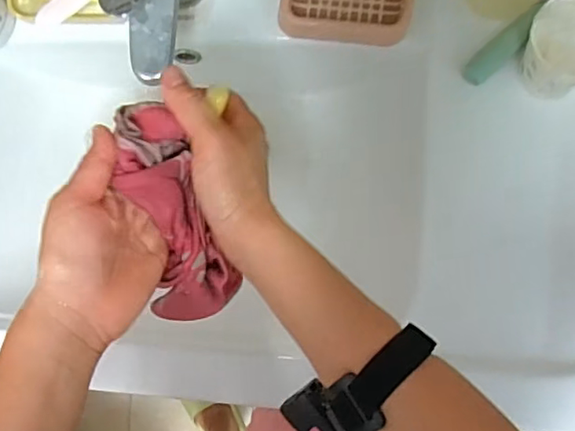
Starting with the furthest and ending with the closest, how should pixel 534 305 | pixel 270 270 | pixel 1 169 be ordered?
pixel 1 169
pixel 534 305
pixel 270 270

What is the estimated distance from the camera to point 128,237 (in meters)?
0.362

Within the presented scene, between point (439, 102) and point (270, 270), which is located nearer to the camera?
point (270, 270)

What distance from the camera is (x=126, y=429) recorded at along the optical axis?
1301 mm

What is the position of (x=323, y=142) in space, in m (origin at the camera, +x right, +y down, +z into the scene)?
(0.038, -0.083, 0.692)

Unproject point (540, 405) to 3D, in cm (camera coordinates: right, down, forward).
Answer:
(23.3, 18.0, 55.2)

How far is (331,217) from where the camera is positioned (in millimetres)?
673

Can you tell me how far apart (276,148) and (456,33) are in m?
0.243

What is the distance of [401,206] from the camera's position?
603 millimetres

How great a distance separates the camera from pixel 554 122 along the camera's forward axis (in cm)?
56.5

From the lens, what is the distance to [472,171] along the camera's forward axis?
1.897ft

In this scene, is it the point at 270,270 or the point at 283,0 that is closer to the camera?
the point at 270,270

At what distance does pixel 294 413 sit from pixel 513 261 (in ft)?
0.958

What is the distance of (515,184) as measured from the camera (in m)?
0.571

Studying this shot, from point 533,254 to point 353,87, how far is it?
25.6cm

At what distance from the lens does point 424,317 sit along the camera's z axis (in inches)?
22.66

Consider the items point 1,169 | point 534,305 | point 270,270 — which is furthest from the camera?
point 1,169

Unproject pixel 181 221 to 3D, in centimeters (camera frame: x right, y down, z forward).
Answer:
(-7.3, 0.5, 37.8)

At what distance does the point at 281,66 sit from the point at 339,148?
134 millimetres

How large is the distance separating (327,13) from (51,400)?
43.9 centimetres

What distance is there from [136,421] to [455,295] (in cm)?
97.4

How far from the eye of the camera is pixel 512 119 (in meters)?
0.571
